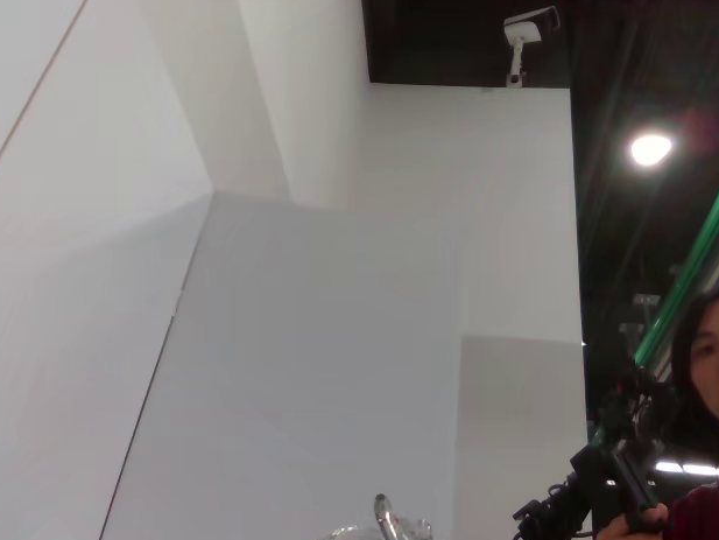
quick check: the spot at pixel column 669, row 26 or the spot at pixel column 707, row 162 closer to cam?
spot at pixel column 669, row 26
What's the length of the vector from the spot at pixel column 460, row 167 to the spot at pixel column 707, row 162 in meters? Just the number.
2.23
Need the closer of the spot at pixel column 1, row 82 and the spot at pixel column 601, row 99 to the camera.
spot at pixel column 1, row 82
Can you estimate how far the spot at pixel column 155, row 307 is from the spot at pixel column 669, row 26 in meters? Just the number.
3.45
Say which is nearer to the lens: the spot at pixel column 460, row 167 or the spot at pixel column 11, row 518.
spot at pixel column 11, row 518
